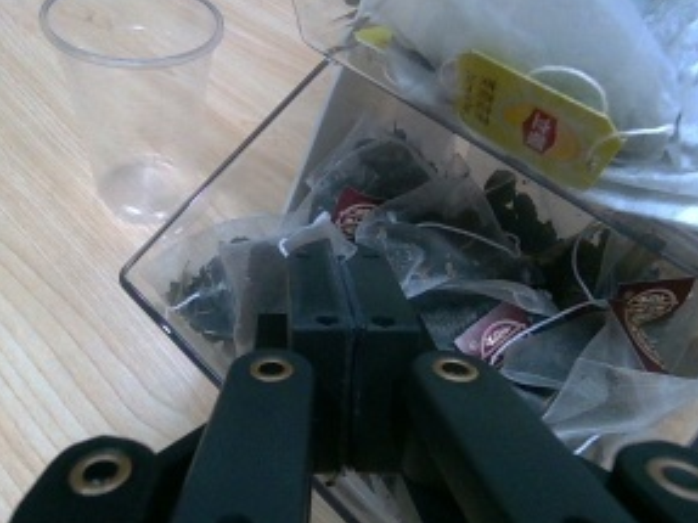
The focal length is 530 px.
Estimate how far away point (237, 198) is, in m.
0.28
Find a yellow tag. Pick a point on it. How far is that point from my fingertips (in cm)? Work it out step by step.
Where the fingertips would meet: at (320, 293), depth ≈ 11.2 cm
Yellow tag: at (550, 132), depth ≈ 9.9 cm
Ahead = object depth − fingertip depth = 9.9 − 11.2 = -1.3 cm
Right of the fingertips ≈ 4.2 cm
Down from the fingertips ≈ -3.1 cm
Straight-line distance = √(ahead² + right² + down²) = √((-1.3)² + 4.2² + (-3.1)²) = 5.4 cm
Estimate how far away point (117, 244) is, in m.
0.25
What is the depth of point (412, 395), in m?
0.07
